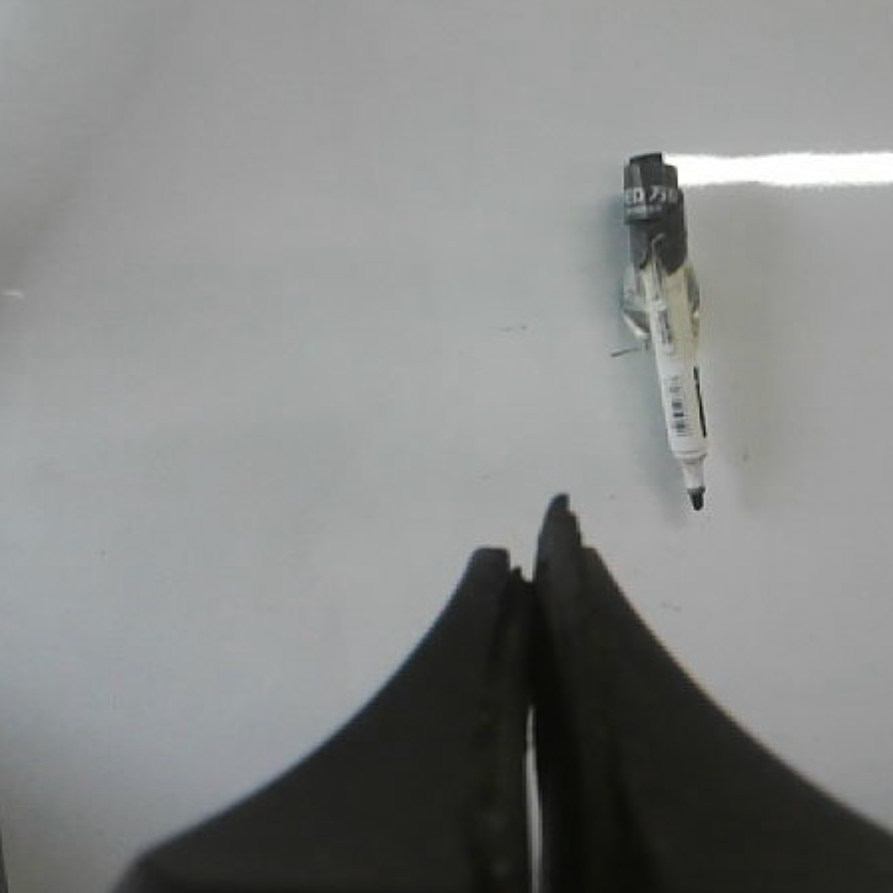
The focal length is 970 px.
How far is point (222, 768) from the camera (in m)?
0.425
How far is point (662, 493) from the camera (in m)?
0.400
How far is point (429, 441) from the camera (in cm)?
39.8
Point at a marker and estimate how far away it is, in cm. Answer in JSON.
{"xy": [660, 288], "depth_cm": 36.0}
